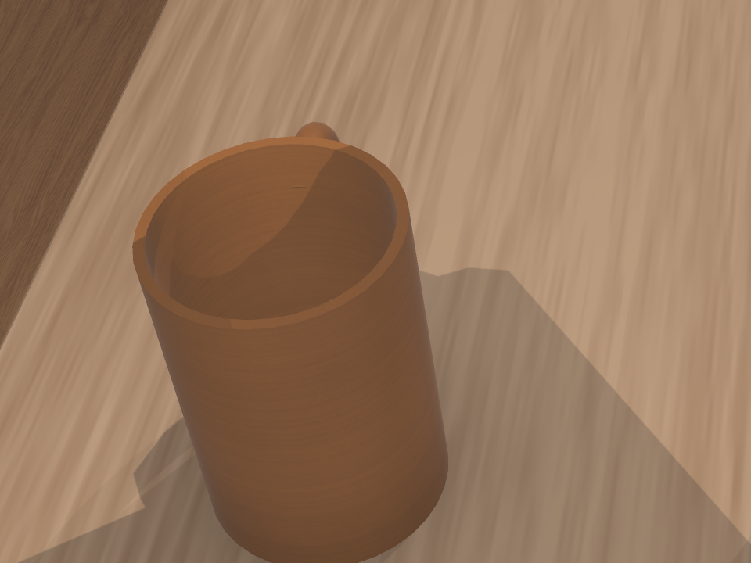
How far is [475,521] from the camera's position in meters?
0.454

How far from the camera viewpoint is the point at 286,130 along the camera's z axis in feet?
1.916

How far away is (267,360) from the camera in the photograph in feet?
1.284

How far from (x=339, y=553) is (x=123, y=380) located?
0.334 feet

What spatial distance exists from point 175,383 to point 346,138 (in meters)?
0.176

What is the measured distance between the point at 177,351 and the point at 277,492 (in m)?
0.049

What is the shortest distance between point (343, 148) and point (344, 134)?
0.154m

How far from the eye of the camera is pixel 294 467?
0.419 meters

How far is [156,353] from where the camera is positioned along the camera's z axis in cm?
51.5

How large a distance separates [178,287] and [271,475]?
5.5 centimetres

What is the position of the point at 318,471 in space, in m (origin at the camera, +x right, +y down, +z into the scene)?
(-0.014, 0.048, 0.421)

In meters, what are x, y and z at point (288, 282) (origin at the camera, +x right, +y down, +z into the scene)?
(-0.024, 0.000, 0.464)

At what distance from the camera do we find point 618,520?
1.470 feet

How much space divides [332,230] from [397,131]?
134 millimetres

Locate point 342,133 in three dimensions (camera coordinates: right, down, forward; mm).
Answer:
(-12, -51, 579)

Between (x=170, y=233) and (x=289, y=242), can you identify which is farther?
(x=289, y=242)

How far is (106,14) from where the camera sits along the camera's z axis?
6.341 feet

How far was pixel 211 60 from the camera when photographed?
0.619 metres

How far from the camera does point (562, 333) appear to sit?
499 mm
